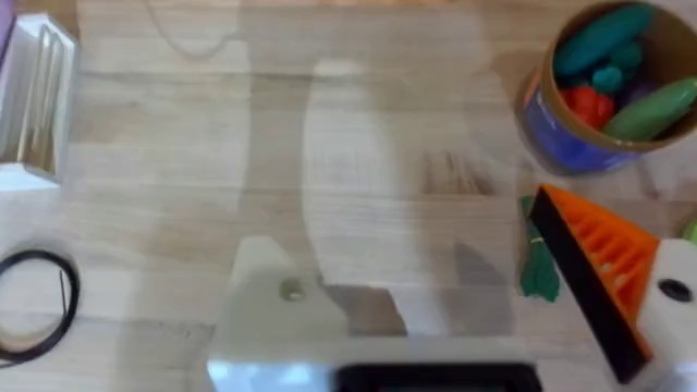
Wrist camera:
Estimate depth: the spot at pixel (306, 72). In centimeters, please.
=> Roughly 50.3 cm.
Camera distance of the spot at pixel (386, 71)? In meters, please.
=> Roughly 0.498 m.
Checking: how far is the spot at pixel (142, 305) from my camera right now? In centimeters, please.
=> Roughly 40.9 cm.
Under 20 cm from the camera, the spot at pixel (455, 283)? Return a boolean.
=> False
